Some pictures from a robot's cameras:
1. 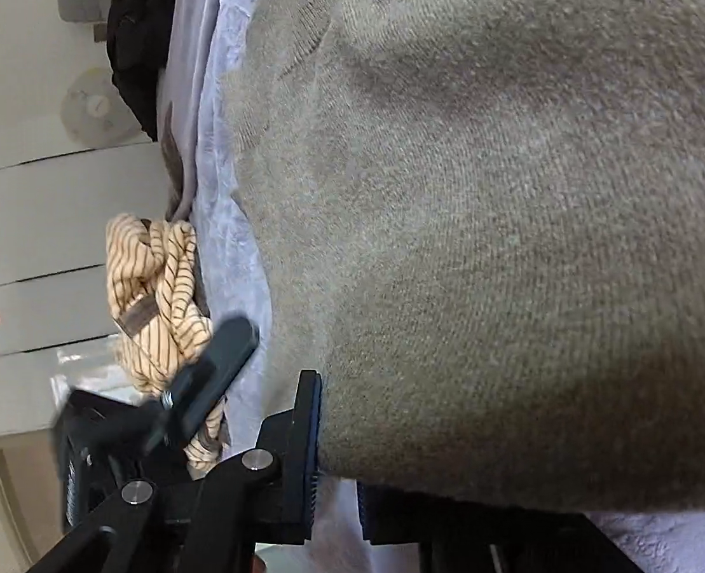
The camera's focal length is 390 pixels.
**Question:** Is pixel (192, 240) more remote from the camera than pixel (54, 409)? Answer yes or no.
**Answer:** No

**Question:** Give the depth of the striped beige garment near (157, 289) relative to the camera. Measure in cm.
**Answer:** Depth: 65.0 cm.

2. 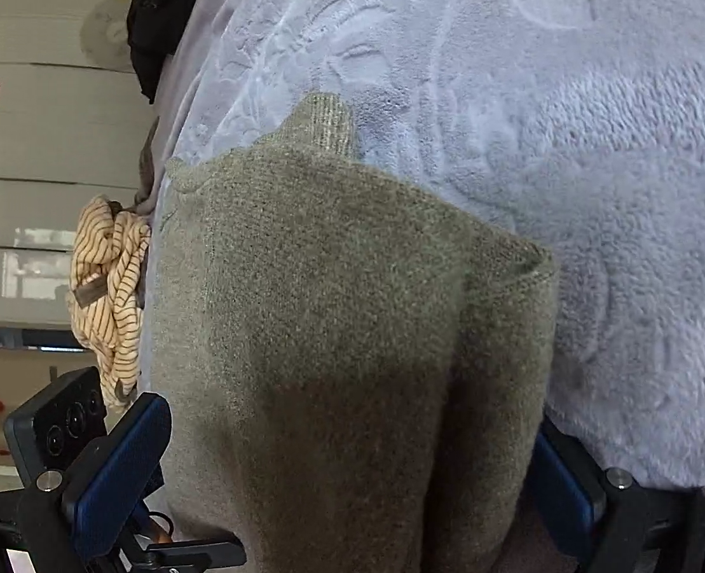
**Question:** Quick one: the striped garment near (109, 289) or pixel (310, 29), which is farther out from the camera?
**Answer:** The farther one is the striped garment near (109, 289).

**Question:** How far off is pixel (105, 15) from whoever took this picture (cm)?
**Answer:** Somewhere near 130.0 cm.

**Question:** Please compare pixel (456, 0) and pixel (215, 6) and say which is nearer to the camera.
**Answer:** It looks like pixel (456, 0) is nearer.

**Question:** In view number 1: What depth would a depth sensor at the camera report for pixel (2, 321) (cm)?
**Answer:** The depth is 125.7 cm.

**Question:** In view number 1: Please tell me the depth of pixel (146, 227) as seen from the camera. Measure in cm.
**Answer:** I'd estimate 67.7 cm.

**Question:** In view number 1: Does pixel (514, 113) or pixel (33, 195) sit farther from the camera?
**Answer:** I think pixel (33, 195).

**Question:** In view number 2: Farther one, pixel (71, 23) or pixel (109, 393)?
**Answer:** Pixel (71, 23) is farther.

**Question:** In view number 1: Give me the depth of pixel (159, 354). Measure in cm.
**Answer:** Its depth is about 63.0 cm.

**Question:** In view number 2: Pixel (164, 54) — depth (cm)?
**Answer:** About 86.9 cm.

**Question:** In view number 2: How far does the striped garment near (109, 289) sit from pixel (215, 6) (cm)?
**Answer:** It comes to 63.8 cm.

